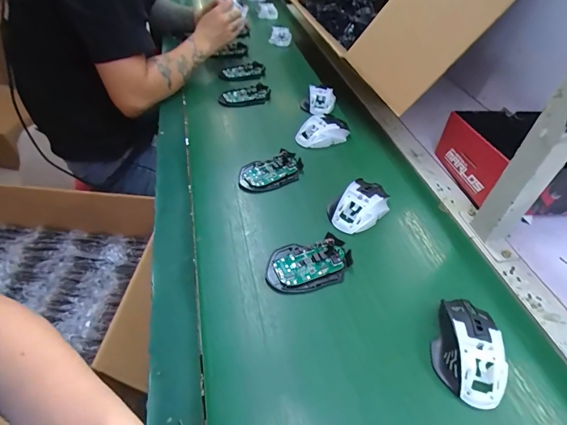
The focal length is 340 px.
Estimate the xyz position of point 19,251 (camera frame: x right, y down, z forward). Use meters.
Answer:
(-0.619, 0.092, 0.794)

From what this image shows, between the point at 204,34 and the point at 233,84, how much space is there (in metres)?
0.121

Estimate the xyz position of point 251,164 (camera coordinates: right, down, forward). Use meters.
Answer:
(-0.054, -0.082, 0.578)

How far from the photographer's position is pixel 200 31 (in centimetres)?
74.0

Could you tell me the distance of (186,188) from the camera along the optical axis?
557 mm

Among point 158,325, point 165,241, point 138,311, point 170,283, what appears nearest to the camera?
point 158,325

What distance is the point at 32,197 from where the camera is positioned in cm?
77.6

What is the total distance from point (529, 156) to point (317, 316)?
320mm

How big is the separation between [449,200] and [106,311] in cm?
68.4

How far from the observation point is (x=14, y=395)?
218 millimetres

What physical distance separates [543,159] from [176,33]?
1.006 m

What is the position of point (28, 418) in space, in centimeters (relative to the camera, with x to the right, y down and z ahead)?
(-15.2, 12.3, 20.2)

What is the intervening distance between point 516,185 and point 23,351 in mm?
527

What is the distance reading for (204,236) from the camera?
1.593 feet

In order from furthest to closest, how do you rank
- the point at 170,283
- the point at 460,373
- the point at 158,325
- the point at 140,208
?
the point at 140,208, the point at 170,283, the point at 158,325, the point at 460,373

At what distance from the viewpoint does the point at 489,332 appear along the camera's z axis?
36.5 cm

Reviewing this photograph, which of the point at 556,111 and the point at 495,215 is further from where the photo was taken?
the point at 495,215

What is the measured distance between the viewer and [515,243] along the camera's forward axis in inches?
19.71

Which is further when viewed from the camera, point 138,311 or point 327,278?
point 138,311

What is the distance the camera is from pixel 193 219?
1.684 feet

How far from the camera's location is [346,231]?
49.5cm

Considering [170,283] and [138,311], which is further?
[138,311]

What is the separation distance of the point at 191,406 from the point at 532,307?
42.4 centimetres
